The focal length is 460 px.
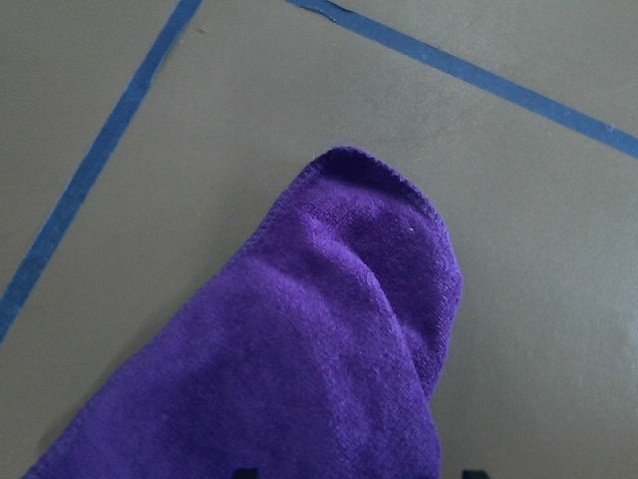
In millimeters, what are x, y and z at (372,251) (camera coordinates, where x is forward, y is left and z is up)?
(197, -22, -6)

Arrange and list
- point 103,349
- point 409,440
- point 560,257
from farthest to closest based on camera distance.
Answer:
point 560,257 > point 103,349 > point 409,440

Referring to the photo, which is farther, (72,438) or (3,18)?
(3,18)

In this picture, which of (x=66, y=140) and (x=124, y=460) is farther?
(x=66, y=140)

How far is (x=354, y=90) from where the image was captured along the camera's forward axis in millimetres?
218

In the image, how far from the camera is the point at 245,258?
187mm

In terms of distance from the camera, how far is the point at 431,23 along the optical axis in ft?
0.746

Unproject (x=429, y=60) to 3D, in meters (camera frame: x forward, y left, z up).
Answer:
(0.224, -0.053, 0.086)

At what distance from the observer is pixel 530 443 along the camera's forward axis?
0.195m

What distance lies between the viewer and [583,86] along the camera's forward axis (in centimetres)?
22.7

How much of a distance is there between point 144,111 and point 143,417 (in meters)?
0.131

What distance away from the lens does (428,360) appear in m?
0.182

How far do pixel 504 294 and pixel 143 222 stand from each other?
16.2cm

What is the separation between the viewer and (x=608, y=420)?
19.9cm

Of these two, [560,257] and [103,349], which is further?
[560,257]

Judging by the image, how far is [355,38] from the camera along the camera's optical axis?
0.732ft

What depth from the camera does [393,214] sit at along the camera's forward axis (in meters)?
0.200

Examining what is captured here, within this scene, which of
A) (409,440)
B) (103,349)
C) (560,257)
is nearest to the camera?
(409,440)

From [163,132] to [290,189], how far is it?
0.206 feet

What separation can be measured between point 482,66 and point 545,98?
0.112 feet

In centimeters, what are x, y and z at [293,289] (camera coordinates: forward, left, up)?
(17.8, 1.0, -2.0)

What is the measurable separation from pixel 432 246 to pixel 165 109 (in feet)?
0.440

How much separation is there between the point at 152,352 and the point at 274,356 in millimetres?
44
